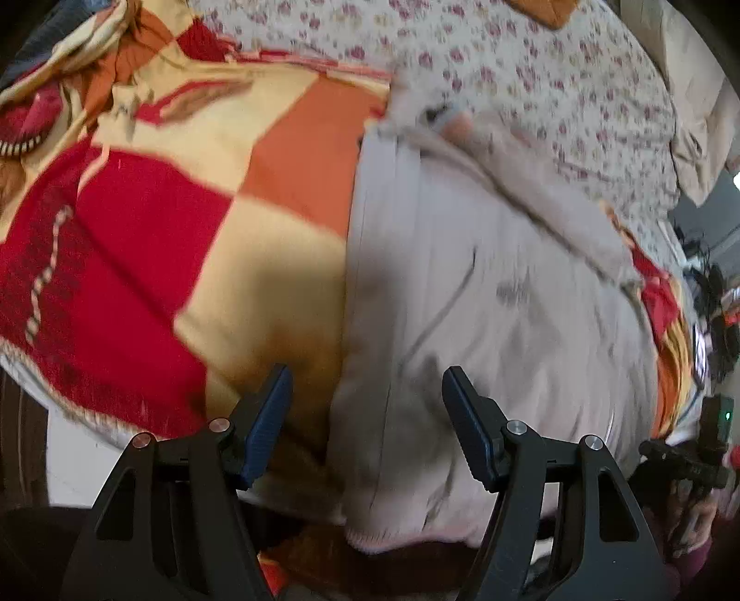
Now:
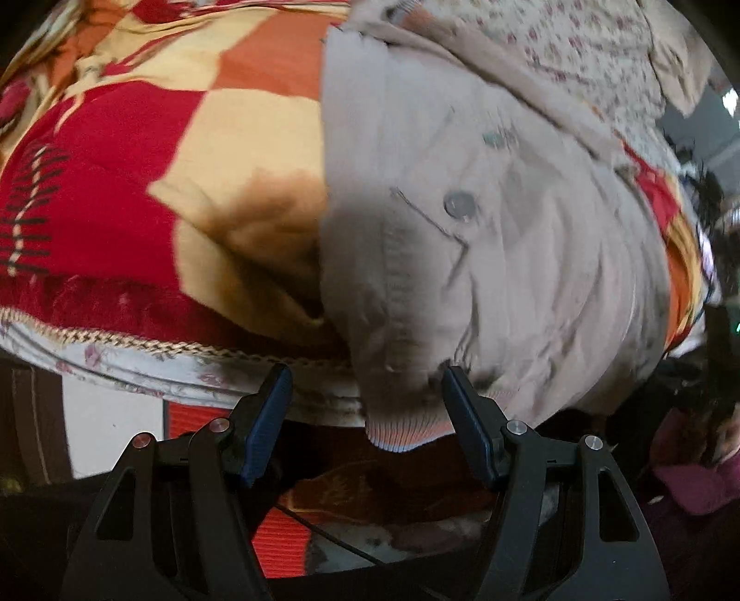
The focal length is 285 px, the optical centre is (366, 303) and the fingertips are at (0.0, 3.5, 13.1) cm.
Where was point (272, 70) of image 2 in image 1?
[302, 180]
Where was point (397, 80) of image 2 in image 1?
[427, 212]
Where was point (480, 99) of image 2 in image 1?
[503, 239]
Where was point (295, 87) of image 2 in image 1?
[323, 211]
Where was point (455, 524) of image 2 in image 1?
[432, 595]
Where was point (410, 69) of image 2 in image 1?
[441, 197]
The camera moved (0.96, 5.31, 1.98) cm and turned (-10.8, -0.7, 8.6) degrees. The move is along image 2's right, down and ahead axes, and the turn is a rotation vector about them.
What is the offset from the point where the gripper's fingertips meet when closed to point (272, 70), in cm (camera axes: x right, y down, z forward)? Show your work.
Match in image 1: (302, 180)
Lens distortion: too large to triangulate
Depth by eye ~ 13.7 cm
Right of the camera ~ -6.4 cm
Down from the camera ~ -15.7 cm
From the fingertips = (right, down, depth) - fingertips = (-6.4, -15.7, 13.7) - (0.0, 3.5, 13.1) = (-6.4, -19.2, 0.6) cm
Is that point where the fingertips would close? no
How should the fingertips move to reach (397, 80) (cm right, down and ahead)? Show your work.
Match in image 1: (427, 212)
Lens distortion: too large to triangulate
Depth by eye ~ 14.5 cm
Right of the camera ~ 2.1 cm
Down from the camera ~ -14.7 cm
From the fingertips = (right, down, depth) - fingertips = (2.1, -14.7, 14.5) - (0.0, 3.5, 13.1) = (2.1, -18.2, 1.4) cm
Is that point where the fingertips would close? no
